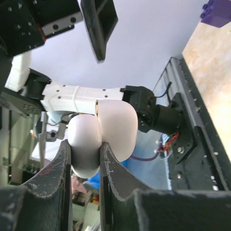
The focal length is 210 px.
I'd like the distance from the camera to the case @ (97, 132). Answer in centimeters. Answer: 12.9
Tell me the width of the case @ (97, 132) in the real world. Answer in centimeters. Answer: 1.8
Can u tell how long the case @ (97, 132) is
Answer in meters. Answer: 0.041
